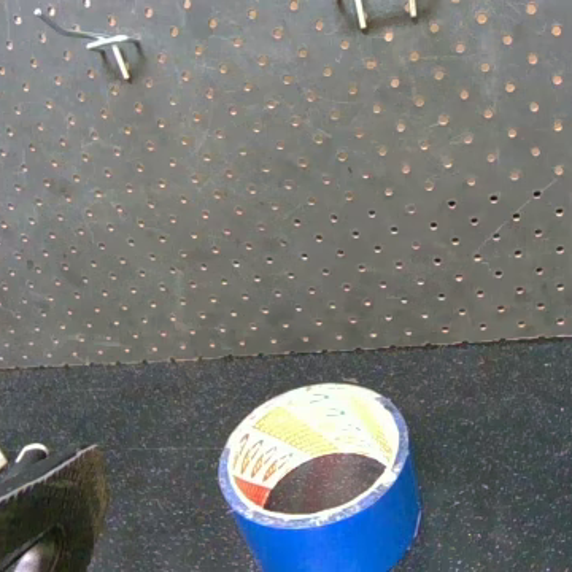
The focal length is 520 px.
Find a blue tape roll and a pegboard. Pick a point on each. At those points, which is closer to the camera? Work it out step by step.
Blue tape roll: pixel (353, 537), depth: about 21.5 cm
Pegboard: pixel (480, 172), depth: about 31.5 cm
Comparison: 21.5 < 31.5
Closer to the camera: blue tape roll
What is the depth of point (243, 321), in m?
0.398
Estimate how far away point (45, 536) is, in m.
0.079
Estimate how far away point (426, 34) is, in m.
0.285
